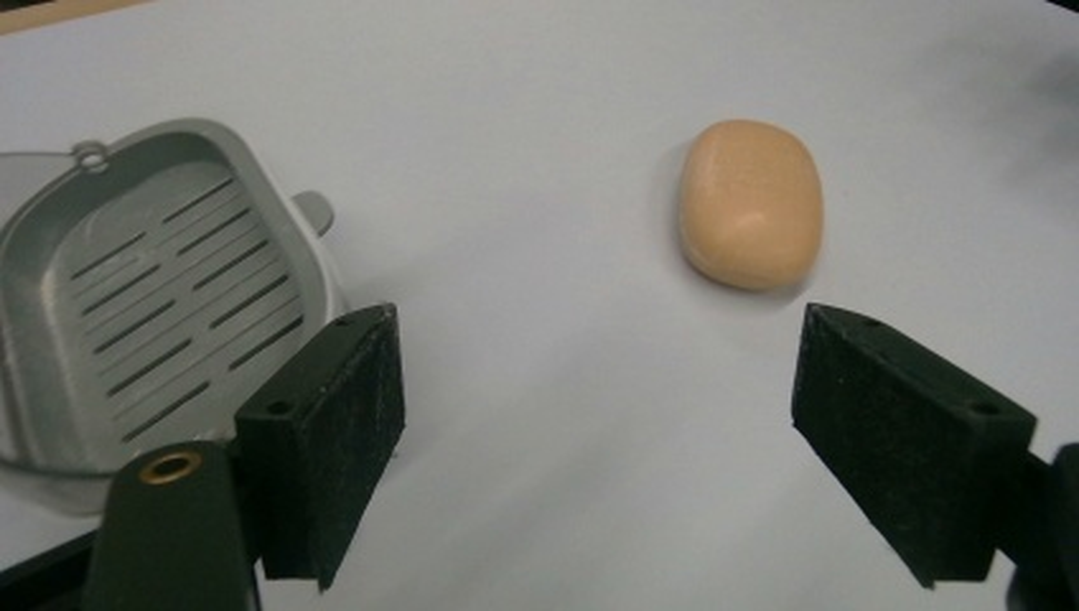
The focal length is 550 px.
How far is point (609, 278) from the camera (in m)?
0.22
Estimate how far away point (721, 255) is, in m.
0.21
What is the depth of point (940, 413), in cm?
6.7
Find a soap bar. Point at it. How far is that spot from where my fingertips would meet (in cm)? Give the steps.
Where the fingertips would meet: at (586, 342), depth: about 11.4 cm
Soap bar: at (751, 220), depth: about 21.1 cm
Ahead = object depth - fingertip depth = 21.1 - 11.4 = 9.7 cm
Right of the fingertips: about 7.1 cm
Down from the fingertips: about -4.0 cm
Distance = sqrt(ahead^2 + right^2 + down^2) = sqrt(9.7^2 + 7.1^2 + (-4.0)^2) = 12.7 cm
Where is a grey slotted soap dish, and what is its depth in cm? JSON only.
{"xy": [169, 294], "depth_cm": 16.5}
